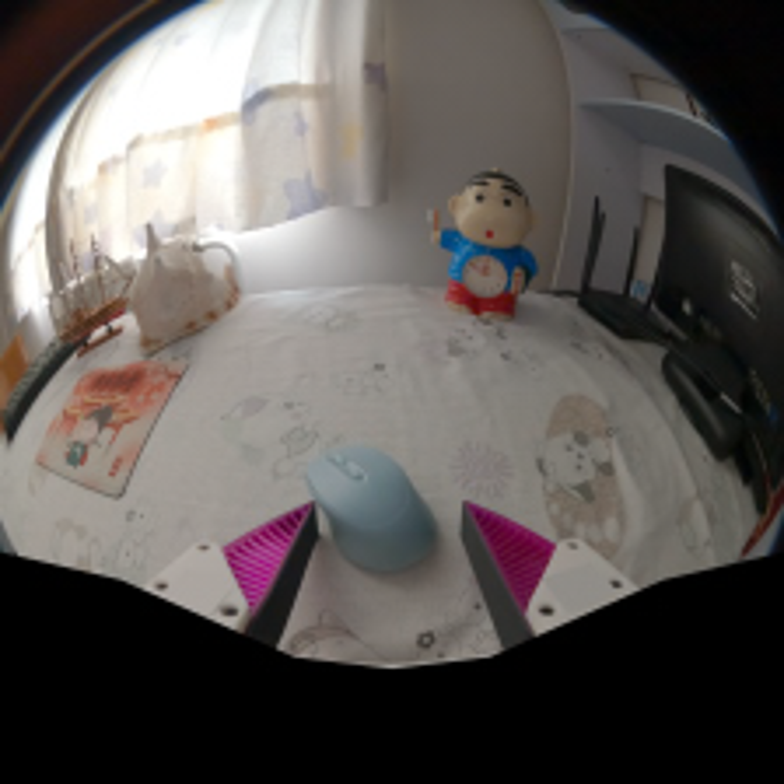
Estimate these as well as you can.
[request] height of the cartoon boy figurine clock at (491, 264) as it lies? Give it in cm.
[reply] 20.0
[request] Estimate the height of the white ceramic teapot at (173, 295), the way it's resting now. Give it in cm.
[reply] 13.7
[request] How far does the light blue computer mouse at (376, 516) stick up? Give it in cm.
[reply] 4.1
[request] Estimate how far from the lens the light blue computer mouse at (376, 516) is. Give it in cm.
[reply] 16.1
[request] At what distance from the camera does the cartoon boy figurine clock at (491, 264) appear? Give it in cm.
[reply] 38.1
